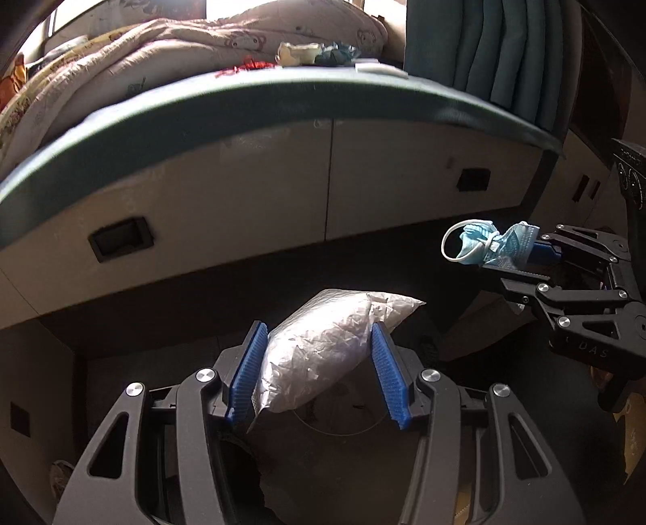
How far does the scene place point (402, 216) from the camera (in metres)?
0.310

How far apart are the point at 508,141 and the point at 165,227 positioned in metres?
0.469

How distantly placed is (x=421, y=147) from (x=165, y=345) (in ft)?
3.129

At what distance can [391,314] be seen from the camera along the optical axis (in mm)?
122

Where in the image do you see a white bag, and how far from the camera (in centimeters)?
(323, 347), 10.4 centimeters

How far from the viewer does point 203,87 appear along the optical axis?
0.459ft

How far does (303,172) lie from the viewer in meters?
0.218

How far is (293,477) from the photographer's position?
20.75 inches

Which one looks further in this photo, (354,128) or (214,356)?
(214,356)

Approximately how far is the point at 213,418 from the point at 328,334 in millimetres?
62

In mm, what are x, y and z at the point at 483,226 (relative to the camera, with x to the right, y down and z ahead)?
(106, -28, 136)

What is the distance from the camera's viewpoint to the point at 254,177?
0.668ft

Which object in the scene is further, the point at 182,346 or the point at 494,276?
the point at 182,346

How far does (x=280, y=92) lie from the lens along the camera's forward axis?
13.7 cm

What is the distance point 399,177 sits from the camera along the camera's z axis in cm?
25.9

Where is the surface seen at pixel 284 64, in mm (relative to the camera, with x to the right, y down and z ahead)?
(-55, -312, 280)

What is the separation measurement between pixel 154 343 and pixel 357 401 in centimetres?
72.7

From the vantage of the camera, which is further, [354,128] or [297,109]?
[354,128]
